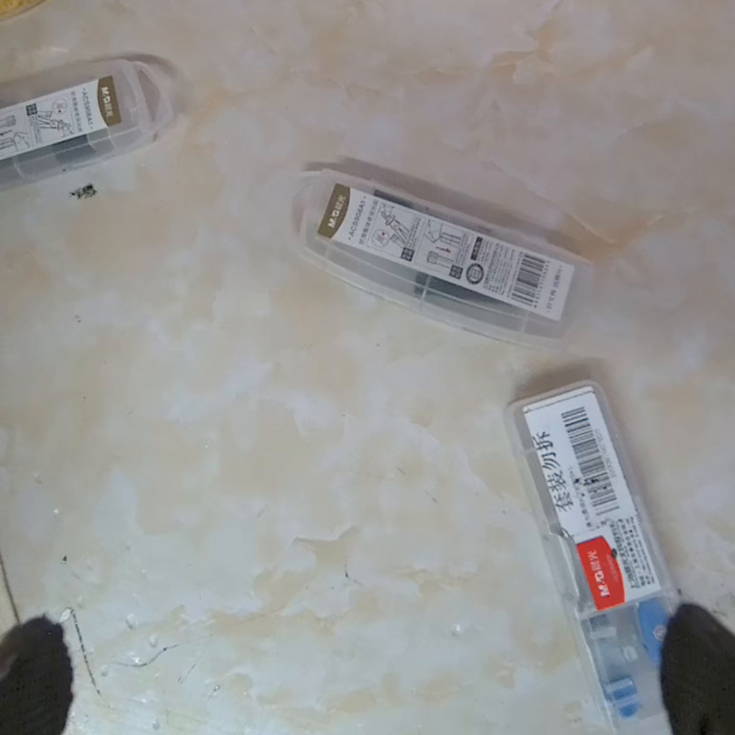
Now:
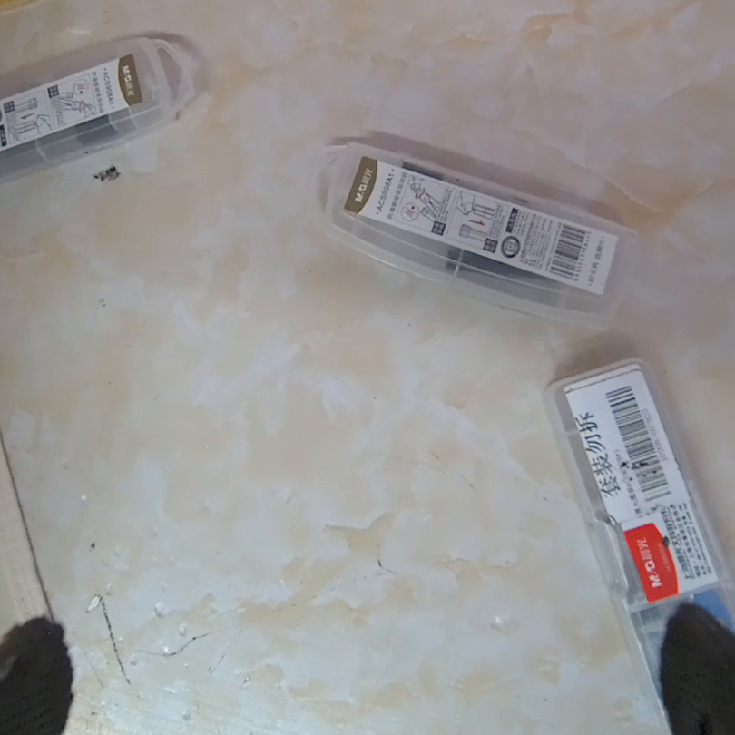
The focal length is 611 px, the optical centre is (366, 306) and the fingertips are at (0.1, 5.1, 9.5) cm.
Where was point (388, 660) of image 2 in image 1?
[354, 667]
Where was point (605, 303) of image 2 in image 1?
[562, 329]
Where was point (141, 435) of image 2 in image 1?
[114, 449]
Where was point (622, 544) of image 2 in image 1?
[573, 556]
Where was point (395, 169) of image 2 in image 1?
[367, 196]
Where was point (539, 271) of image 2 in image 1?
[501, 297]
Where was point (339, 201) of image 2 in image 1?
[313, 226]
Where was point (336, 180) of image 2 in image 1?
[309, 204]
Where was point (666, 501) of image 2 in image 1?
[615, 515]
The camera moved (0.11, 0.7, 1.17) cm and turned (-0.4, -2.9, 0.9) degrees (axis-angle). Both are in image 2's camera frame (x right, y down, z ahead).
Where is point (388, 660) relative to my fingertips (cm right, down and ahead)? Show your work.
Match in image 1: (354, 667)
Lens distortion: small
Corrected for the turn = (354, 667) rotated by (0.4, 2.9, -0.9) degrees = (391, 661)
Shift in x = 391 - 388 = 3 px, too small to triangulate
Depth ≈ 24.6 cm
Right of the camera ≈ 0.9 cm
Down from the camera ≈ 13.3 cm
Offset = (right, down, depth) - fingertips = (0.9, 13.3, 24.6) - (0.1, 5.1, 9.5) = (0.8, 8.2, 15.1) cm
Between the fingers? no
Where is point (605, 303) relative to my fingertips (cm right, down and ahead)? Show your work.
Match in image 1: (562, 329)
Lens distortion: small, but non-square pixels can throw off triangulation
Depth ≈ 25.2 cm
Right of the camera = (x - centre x) × depth / focal length = (605 - 366) × 25.2 / 611 = 9.9 cm
Down from the camera = (y - centre y) × depth / focal length = (303 - 306) × 25.2 / 611 = -0.1 cm
Offset = (right, down, depth) - fingertips = (9.9, -0.1, 25.2) - (0.1, 5.1, 9.5) = (9.8, -5.2, 15.7) cm
Between the fingers? no
